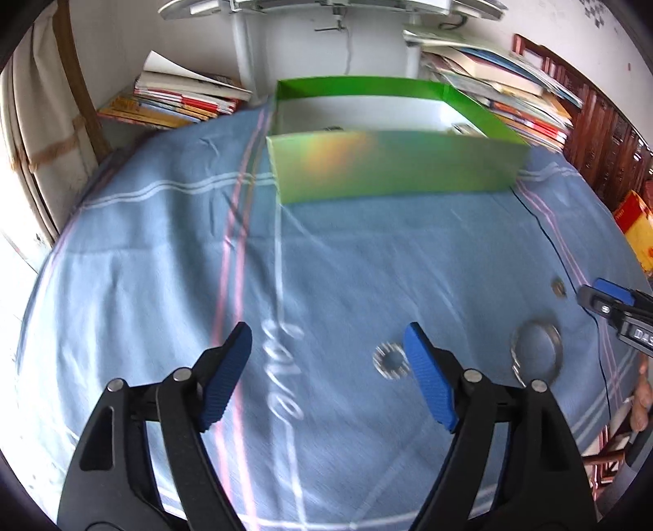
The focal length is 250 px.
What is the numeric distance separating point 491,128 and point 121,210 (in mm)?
505

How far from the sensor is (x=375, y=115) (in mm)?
346

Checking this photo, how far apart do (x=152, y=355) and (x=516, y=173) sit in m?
0.40

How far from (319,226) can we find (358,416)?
0.15 meters

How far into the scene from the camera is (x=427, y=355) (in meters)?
0.08

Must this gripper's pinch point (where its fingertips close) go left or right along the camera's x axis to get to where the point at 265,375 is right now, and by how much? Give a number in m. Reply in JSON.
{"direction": "left", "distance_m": 0.038}

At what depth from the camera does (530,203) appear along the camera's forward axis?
234mm

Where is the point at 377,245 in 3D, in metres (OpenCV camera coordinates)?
(0.042, -0.011, 0.202)

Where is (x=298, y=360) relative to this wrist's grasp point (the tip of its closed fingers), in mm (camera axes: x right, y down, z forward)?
(-17, 29, 19)

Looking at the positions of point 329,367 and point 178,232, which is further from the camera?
point 178,232

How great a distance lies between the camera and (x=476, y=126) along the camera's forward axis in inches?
10.73

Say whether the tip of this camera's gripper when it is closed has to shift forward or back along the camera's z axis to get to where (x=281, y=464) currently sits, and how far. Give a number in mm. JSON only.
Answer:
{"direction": "back", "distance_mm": 21}

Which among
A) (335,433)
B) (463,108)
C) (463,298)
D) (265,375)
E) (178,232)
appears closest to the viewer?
(335,433)

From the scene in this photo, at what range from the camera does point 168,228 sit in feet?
0.71

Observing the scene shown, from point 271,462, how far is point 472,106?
17.46 inches

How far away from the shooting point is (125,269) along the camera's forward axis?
0.19 meters

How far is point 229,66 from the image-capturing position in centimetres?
40.1

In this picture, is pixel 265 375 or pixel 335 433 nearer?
pixel 335 433

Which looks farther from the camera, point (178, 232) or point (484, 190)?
point (484, 190)

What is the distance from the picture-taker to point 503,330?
152 mm

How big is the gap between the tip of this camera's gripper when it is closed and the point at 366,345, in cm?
4.1

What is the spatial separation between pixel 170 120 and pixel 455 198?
19.40 inches

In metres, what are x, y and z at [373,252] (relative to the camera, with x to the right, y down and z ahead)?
(0.038, -0.006, 0.199)

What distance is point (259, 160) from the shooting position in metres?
0.28

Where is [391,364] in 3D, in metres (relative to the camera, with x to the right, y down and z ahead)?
(0.041, 0.066, 0.146)

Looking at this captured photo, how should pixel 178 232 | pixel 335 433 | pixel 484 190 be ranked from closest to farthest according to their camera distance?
1. pixel 335 433
2. pixel 178 232
3. pixel 484 190

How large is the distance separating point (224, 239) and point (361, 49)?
52.1 centimetres
